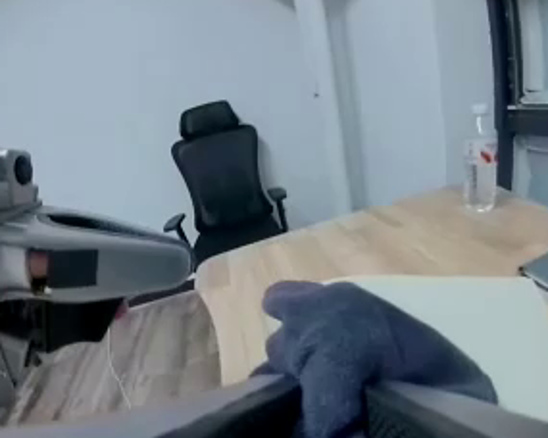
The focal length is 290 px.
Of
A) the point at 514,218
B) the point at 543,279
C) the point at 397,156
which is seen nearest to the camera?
the point at 543,279

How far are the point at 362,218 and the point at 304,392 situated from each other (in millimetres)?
612

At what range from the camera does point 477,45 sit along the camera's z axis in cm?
76.6

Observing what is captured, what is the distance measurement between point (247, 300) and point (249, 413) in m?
0.405

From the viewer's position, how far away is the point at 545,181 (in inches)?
30.35

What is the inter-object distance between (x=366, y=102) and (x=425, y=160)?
569mm

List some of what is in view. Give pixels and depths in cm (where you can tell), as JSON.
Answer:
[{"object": "cloth", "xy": [350, 342], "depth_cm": 9.7}, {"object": "board", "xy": [504, 323]}]

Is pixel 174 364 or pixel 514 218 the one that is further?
pixel 174 364

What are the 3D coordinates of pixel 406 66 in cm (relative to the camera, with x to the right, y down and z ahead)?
(48.5, -59.7, 96.6)

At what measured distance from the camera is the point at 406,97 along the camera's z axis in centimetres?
102.0

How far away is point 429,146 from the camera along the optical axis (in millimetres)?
954

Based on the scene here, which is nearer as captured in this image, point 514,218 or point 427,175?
point 514,218

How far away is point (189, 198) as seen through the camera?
189.5 cm

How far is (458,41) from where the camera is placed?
75.9cm

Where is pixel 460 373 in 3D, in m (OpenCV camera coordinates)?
(0.074, 0.064, 0.093)

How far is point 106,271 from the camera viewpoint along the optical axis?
13.9 cm

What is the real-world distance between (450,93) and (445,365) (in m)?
1.005

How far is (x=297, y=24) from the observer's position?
64.93 inches
